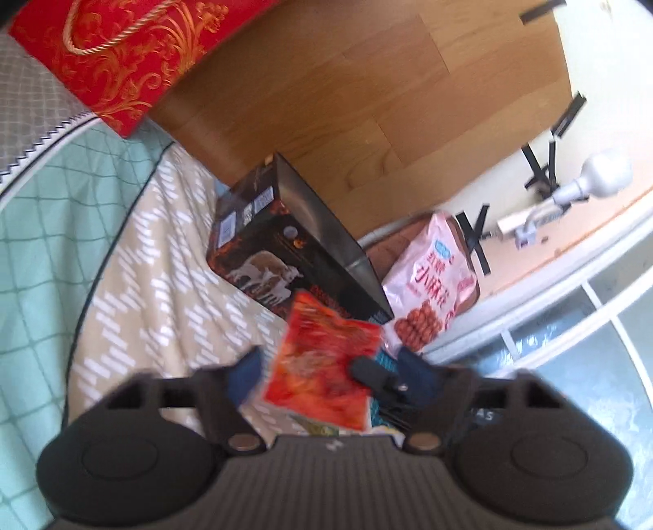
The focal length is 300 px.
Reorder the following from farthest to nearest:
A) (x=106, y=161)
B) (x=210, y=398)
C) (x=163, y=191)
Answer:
(x=163, y=191) → (x=106, y=161) → (x=210, y=398)

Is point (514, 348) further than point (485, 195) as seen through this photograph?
Yes

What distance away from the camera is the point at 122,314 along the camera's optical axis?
138mm

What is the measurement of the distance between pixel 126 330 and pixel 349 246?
25.1 centimetres

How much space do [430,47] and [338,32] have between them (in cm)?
11.1

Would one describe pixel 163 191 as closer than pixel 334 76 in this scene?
Yes

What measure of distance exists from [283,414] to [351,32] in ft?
1.25

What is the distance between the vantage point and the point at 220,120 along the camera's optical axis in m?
0.30

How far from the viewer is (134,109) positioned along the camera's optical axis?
184mm

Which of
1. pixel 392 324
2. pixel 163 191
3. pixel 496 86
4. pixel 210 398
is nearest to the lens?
pixel 210 398

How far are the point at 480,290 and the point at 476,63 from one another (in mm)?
539

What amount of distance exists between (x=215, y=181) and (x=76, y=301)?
0.22 metres

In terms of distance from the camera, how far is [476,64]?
11.13 inches

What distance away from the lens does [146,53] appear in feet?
0.50

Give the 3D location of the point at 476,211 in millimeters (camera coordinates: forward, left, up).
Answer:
(496, -256, 124)

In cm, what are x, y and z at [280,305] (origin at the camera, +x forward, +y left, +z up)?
(28.0, 5.0, -2.3)

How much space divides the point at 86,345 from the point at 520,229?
0.59 metres

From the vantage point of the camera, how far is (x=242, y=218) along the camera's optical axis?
0.23 m

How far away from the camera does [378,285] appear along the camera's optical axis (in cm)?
36.5

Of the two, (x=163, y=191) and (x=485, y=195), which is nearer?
(x=163, y=191)

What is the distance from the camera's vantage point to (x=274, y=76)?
0.28 metres

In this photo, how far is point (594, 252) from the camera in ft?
1.96

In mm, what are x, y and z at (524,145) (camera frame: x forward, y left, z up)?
(386, -308, 219)
